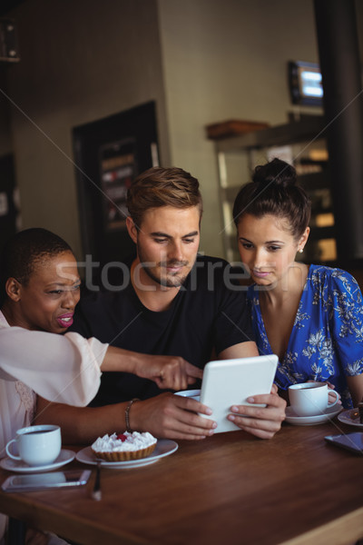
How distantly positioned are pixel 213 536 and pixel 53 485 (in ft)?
1.29

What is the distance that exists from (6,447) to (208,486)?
490 millimetres

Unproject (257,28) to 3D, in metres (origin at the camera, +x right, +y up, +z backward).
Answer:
(0.66, 2.13, -5.35)

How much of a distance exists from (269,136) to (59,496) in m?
4.10

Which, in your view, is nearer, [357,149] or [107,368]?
[107,368]

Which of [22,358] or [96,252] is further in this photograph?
[96,252]

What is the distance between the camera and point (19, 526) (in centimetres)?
140

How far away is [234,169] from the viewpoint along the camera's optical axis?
16.4ft

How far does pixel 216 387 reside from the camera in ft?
4.38

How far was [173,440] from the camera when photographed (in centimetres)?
145

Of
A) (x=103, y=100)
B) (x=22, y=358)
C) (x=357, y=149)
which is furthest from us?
(x=103, y=100)

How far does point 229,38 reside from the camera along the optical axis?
16.5ft

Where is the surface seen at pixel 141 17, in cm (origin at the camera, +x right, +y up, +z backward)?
(-31, 192, -463)

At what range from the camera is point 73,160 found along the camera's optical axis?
532 centimetres

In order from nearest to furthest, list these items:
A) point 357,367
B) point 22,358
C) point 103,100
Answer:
1. point 22,358
2. point 357,367
3. point 103,100

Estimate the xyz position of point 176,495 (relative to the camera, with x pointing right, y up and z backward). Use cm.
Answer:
(-1, -40, -110)

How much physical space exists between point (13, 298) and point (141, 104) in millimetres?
3116

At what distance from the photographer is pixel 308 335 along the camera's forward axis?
2061mm

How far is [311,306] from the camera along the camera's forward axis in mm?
2090

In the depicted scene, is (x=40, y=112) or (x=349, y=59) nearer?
(x=349, y=59)

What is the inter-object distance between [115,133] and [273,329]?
10.7 ft

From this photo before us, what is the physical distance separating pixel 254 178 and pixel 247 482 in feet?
4.10

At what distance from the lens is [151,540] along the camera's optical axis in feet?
3.02
